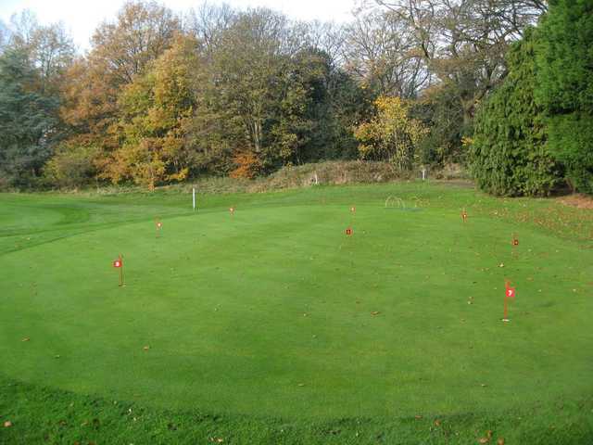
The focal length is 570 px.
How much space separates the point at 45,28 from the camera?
43938 millimetres

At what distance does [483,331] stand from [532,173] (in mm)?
15279

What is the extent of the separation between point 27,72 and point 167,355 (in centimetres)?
4114

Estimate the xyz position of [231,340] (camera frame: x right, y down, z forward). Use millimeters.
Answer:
(-667, 1207, 5801)

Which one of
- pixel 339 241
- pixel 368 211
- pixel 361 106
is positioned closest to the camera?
pixel 339 241

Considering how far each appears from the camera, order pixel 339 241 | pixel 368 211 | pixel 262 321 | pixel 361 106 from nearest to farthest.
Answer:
pixel 262 321 → pixel 339 241 → pixel 368 211 → pixel 361 106

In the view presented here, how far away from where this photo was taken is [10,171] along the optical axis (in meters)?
39.5

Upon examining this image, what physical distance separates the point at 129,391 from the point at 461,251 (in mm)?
7226

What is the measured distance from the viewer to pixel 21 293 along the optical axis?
791cm

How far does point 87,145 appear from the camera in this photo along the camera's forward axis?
41094 millimetres

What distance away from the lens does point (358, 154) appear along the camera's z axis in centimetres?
3741

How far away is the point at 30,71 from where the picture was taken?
1602 inches

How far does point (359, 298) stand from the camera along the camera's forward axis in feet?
24.1

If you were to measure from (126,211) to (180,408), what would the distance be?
19949 millimetres

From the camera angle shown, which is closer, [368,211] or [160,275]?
[160,275]

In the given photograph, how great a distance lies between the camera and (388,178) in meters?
29.5

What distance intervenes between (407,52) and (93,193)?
20527mm

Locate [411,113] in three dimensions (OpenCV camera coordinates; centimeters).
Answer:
(714, -674, 3512)

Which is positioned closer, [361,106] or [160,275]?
[160,275]

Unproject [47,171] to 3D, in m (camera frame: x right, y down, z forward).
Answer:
(-17.42, -3.60, 39.75)

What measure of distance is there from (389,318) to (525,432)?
2.49 meters

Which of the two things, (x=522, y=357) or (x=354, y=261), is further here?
(x=354, y=261)

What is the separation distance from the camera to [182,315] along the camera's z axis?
6719 millimetres
